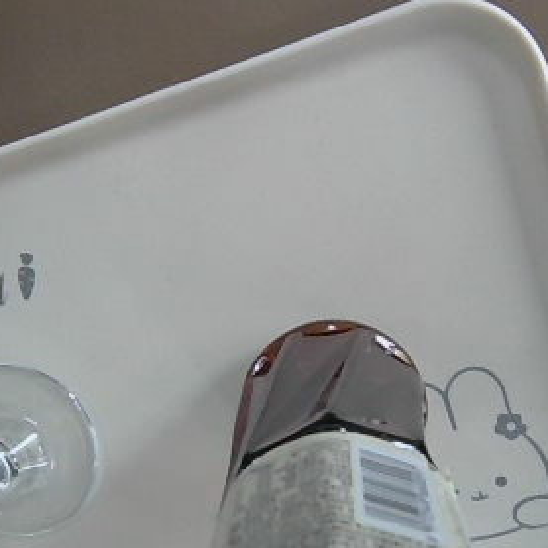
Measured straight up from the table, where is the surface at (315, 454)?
Its height is 13.2 centimeters.
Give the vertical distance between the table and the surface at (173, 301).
Its height is 0.0 centimeters.
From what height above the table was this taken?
It's 31.7 centimeters up.
